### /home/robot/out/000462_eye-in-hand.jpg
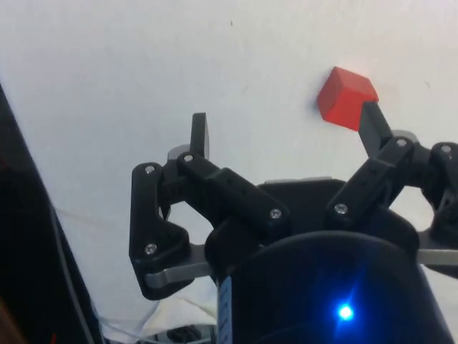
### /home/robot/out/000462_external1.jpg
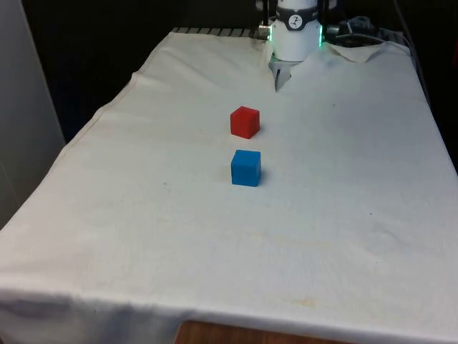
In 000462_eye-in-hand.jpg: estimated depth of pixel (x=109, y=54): 523 mm.
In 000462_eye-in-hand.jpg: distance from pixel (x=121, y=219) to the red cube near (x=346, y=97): 396 mm.
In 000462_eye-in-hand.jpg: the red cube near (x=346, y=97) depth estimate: 504 mm.
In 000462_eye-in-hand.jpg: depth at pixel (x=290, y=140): 602 mm.
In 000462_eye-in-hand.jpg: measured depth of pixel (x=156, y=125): 585 mm.
